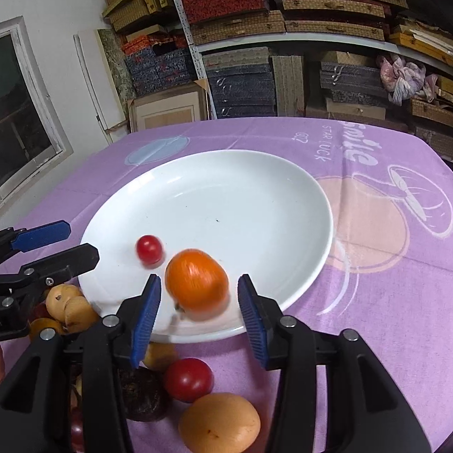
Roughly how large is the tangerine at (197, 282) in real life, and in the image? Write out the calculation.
True span ~ 3.9 cm
Edge pixels: (176, 303), (218, 263)
Span in pixels = sqrt((218 - 176)**2 + (303 - 263)**2) = 58 px
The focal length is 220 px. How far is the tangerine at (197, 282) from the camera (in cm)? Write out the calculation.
Distance from the camera = focal length * true span / span in pixels = 220 * 3.9 / 58 = 14.8 cm
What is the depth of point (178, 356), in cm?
13.5
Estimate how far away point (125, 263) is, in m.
0.217
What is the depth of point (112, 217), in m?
0.259
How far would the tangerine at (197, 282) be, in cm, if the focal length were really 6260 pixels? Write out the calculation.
Distance from the camera = focal length * true span / span in pixels = 6260 * 3.9 / 58 = 420.9 cm
